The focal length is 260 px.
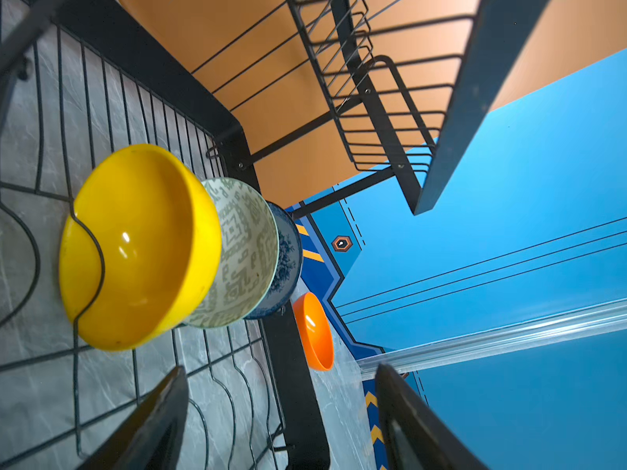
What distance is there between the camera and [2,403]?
11.6 centimetres

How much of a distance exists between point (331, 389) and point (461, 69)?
574mm

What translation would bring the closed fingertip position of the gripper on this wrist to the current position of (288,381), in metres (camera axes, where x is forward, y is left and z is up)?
(0.222, 0.019, -0.115)

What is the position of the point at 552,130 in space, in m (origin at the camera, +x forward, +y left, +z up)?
(0.489, -0.393, 0.164)

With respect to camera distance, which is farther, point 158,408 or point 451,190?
point 451,190

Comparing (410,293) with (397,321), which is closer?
(410,293)

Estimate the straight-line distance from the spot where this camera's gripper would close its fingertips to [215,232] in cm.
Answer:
8.5

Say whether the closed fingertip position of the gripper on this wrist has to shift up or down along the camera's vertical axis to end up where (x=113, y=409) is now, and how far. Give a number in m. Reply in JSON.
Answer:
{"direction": "down", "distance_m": 0.061}

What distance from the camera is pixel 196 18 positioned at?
0.357 metres

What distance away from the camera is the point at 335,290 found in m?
0.695

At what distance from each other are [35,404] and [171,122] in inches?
11.87

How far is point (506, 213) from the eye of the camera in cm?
58.4

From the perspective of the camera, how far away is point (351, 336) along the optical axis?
811mm

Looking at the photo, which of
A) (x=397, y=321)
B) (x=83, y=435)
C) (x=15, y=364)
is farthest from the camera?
(x=397, y=321)

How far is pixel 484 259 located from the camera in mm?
652

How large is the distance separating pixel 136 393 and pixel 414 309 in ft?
2.263

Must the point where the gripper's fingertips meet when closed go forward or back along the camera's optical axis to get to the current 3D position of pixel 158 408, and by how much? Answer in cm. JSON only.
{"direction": "back", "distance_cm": 2.5}

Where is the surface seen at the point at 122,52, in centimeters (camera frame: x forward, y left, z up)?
(24.7, 19.8, 17.8)

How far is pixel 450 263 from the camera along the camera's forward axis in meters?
0.655

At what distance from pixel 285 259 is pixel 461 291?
0.597 metres

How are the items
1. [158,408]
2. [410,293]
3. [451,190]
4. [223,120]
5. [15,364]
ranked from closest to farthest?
[158,408]
[15,364]
[223,120]
[451,190]
[410,293]

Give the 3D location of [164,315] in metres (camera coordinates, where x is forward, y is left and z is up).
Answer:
(0.126, 0.075, -0.038)

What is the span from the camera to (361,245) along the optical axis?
615 millimetres

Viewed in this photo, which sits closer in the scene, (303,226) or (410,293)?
(303,226)

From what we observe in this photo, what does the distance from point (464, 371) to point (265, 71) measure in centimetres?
84.8

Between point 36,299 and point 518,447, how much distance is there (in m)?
0.883

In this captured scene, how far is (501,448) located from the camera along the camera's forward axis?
2.151 feet
